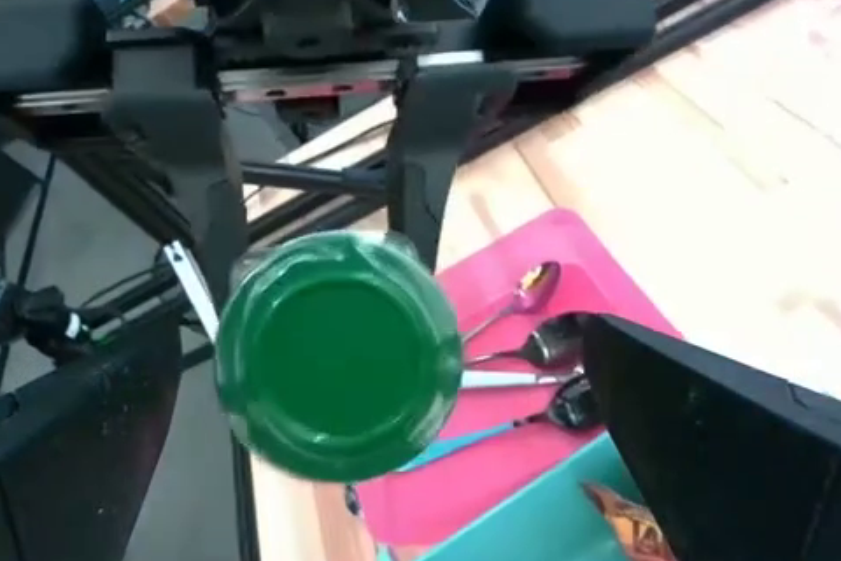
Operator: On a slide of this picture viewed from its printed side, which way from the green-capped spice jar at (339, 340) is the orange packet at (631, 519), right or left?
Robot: Right.
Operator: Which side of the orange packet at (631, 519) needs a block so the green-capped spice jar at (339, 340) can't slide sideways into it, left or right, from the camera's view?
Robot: Left.
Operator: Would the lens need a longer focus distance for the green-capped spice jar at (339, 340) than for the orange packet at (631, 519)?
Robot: No.
